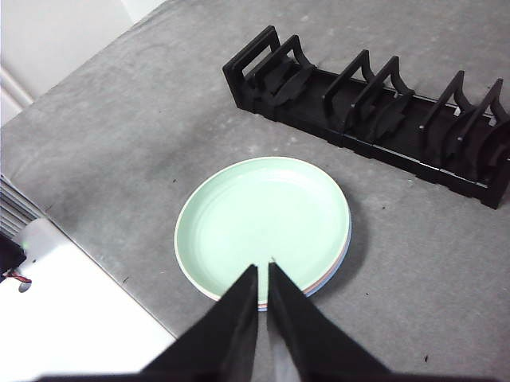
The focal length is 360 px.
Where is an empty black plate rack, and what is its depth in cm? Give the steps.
Position in the image: (375, 112)
Opposite edges: (355, 151), (393, 55)
Span in the image = sqrt((393 - 355)^2 + (151 - 55)^2) = 103 px
Actual span ≈ 13.0 cm
Depth = focal length * actual span / span in the image = 360 * 13.0 / 103 = 45.4 cm
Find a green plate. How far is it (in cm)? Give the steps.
Position in the image: (263, 226)
Opposite edges: (176, 261), (348, 205)
Span in the image = sqrt((348 - 176)^2 + (261 - 205)^2) = 181 px
Actual span ≈ 20.5 cm
Depth = focal length * actual span / span in the image = 360 * 20.5 / 181 = 40.8 cm
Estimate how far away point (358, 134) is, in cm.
46.4
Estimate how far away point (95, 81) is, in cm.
77.9
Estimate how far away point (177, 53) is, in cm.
76.1
